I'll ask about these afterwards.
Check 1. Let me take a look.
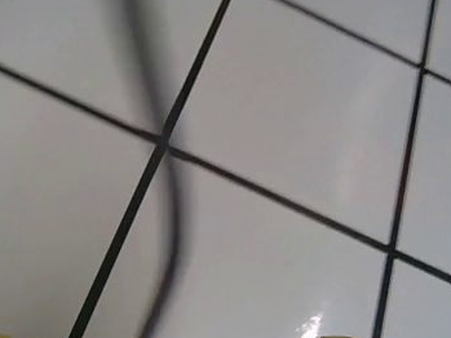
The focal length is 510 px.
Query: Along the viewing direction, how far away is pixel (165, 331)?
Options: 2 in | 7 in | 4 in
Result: 7 in
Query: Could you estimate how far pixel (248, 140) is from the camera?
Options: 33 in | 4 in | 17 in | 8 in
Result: 8 in
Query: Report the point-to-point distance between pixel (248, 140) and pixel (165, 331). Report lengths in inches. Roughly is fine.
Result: 3 in.
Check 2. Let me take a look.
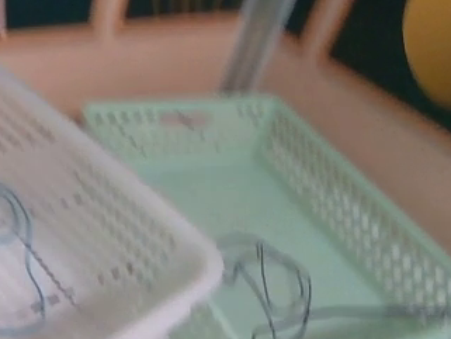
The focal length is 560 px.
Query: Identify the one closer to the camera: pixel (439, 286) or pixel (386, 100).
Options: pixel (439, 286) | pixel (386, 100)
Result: pixel (439, 286)
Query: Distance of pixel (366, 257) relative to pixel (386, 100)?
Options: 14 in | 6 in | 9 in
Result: 9 in
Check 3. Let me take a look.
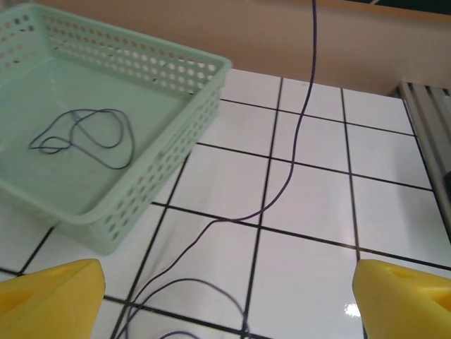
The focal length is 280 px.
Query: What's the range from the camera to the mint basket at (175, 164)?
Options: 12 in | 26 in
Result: 12 in
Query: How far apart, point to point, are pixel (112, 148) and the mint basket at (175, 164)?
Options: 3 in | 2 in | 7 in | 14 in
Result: 3 in
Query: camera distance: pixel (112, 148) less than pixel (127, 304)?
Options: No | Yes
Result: No
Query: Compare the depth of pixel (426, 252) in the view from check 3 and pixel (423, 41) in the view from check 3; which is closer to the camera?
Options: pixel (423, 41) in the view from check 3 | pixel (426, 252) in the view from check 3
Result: pixel (426, 252) in the view from check 3
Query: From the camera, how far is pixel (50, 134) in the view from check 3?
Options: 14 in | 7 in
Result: 14 in
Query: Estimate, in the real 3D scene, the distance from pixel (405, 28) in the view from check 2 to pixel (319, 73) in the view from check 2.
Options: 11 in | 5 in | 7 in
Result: 5 in
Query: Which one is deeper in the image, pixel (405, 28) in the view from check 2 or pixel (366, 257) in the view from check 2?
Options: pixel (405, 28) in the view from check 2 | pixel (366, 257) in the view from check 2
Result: pixel (405, 28) in the view from check 2
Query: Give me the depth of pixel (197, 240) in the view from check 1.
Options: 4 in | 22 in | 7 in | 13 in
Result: 7 in
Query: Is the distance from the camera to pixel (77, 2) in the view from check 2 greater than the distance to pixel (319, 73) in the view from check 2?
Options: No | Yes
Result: No
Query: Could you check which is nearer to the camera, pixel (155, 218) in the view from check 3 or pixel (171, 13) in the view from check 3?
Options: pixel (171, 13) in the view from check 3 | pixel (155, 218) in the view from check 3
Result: pixel (155, 218) in the view from check 3
